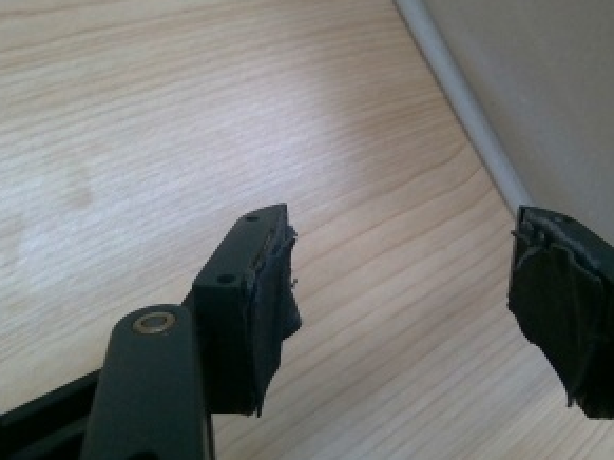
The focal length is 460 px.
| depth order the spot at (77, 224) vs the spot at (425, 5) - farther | The spot at (425, 5) |
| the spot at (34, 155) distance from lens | 0.13 metres |
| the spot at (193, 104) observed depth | 0.15 metres |
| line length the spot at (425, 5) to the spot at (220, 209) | 0.10 metres |
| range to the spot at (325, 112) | 0.16 metres |
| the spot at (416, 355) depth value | 0.15 metres |
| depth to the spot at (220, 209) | 0.14 metres |
